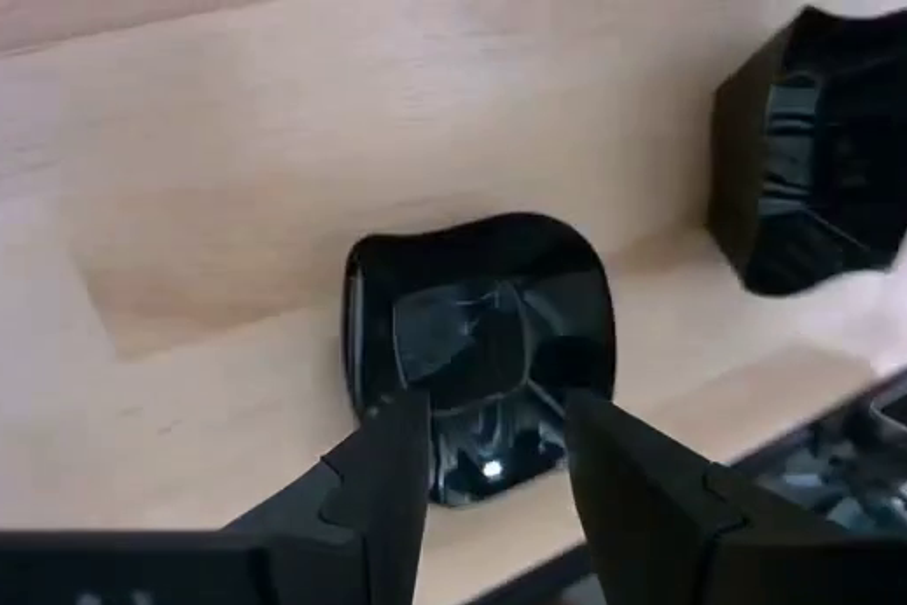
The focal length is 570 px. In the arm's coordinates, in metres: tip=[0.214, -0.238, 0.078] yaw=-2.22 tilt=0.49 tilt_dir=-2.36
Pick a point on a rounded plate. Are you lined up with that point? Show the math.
Rounded plate: at (477, 341)
Spot straight below the gripper: (416, 335)
Offset right in the picture ≈ 0.016 m
Offset up in the picture ≈ -0.005 m
Picture right, in the arm's axes = (cos(yaw), sin(yaw)) = (cos(-2.22), sin(-2.22)) = (-0.605, -0.797)
Picture up, in the arm's axes = (-sin(yaw), cos(yaw)) = (0.797, -0.605)
Move = offset right · picture right + offset up · picture up = 0.016 · (-0.605, -0.797) + (-0.005) · (0.797, -0.605) = (-0.014, -0.010) m
New position = tip + move = (0.214, -0.238) + (-0.014, -0.010) = (0.200, -0.248) m
Distance to move = √((-0.014)² + (-0.010)²) = 0.017 m
Lined up (within 0.02 m)? 0.017 < 0.02, so yes
